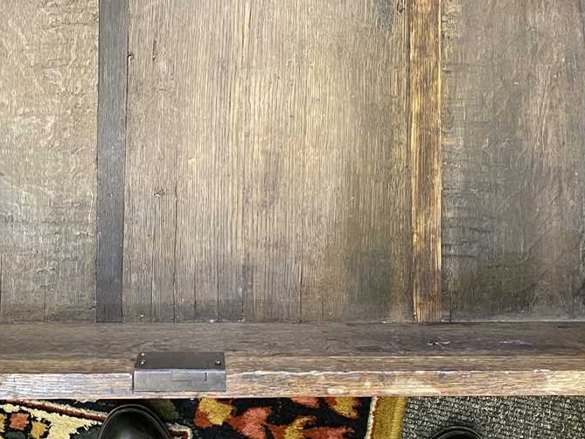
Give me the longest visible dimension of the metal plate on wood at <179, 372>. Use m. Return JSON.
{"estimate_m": 0.074}
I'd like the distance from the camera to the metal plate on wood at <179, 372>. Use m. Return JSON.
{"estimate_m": 0.735}
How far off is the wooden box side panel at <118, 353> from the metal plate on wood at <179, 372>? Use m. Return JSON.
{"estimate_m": 0.089}
